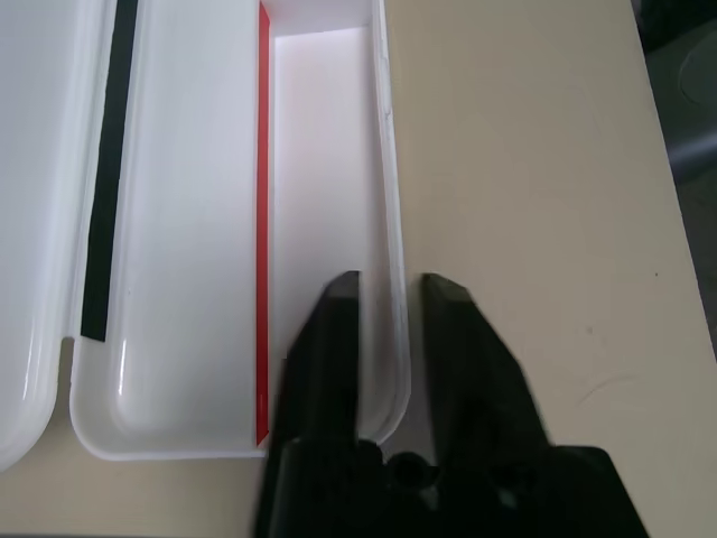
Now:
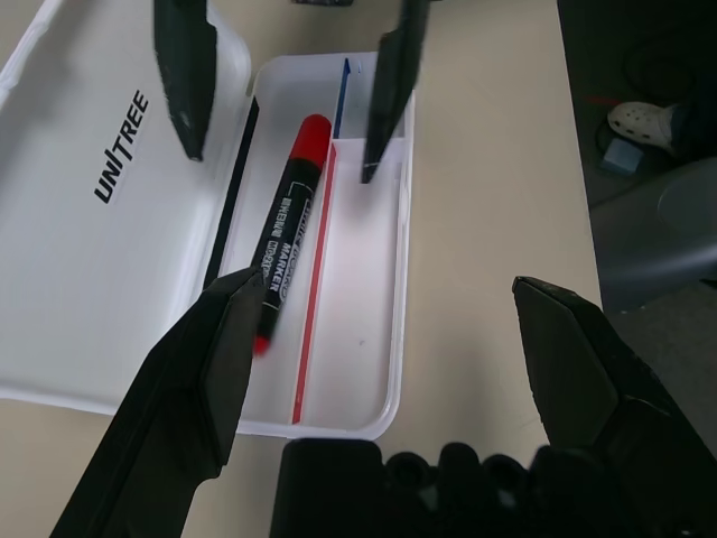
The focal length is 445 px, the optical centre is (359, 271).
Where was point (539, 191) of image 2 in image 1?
[578, 47]
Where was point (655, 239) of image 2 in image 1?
[674, 118]
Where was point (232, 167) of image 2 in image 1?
[110, 54]
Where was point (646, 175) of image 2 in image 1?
hidden
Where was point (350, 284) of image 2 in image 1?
[315, 215]
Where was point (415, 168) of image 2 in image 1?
[390, 31]
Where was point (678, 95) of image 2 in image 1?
out of view
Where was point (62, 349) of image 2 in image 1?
out of view
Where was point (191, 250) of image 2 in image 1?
[58, 191]
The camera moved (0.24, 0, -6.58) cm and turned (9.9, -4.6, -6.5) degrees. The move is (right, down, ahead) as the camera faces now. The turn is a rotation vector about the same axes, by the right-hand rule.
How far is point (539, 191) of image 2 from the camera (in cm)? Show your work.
Match in image 1: (578, 47)
Lens distortion: small
Without the rotation = (578, 47) rotated by (-9.9, 4.6, 6.5) degrees = (628, 156)
Shift in x = 628 − 539 = 89 px
Pixels from centre = 628 − 359 = 269 px
Depth = (focal length × move right − pixels from centre × move ahead) / shift = (445 × 0.24 − 269 × (-6.58)) / 89 = (106.8 − (-1770.02)) / 89 = 1876.82 / 89 = 21.1 cm
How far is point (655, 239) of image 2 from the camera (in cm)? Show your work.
Match in image 1: (674, 118)
Lens distortion: small
Without the rotation = (674, 118) rotated by (-9.9, 4.6, 6.5) degrees = (729, 232)
Shift in x = 729 − 655 = 74 px
Pixels from centre = 729 − 359 = 370 px
Depth = (focal length × move right − pixels from centre × move ahead) / shift = (445 × 0.24 − 370 × (-6.58)) / 74 = (106.8 − (-2434.6)) / 74 = 2541.4 / 74 = 34.3 cm
